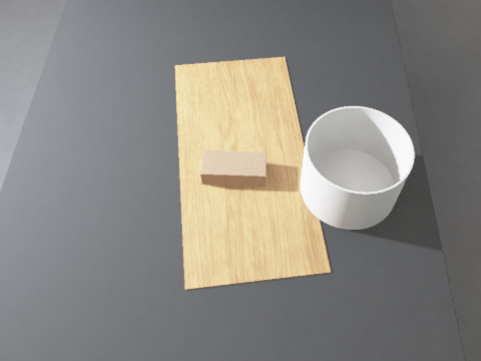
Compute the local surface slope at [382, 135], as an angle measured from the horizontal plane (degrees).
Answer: Around 90°
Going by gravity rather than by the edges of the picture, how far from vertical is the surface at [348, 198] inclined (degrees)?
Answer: Around 0°
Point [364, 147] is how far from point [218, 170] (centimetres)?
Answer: Around 32.7 cm
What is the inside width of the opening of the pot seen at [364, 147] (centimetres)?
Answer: Around 20.1 cm
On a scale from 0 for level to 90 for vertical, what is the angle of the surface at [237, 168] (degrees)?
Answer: Around 0°
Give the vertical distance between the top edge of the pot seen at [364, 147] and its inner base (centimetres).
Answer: Around 13.7 cm
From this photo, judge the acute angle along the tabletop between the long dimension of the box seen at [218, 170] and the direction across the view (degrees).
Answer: Around 3°
